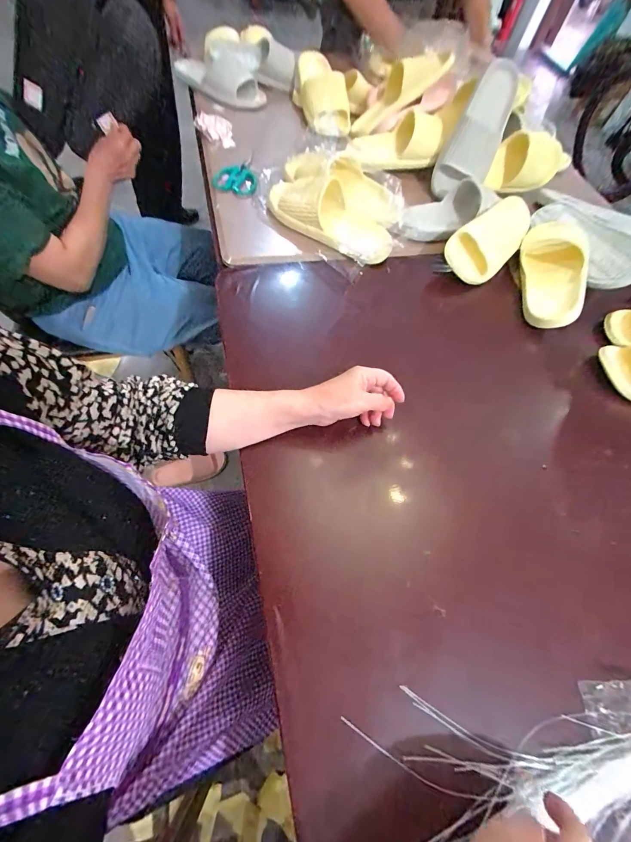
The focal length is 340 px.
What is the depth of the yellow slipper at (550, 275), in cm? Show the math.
Opposite edges: (554, 221), (554, 329)
True size across the line of sight: about 20.0 cm
Apparent size = 329 - 221 = 108 px
Depth = focal length * true size / apparent size = 340 * 20.0 / 108 = 63.0 cm
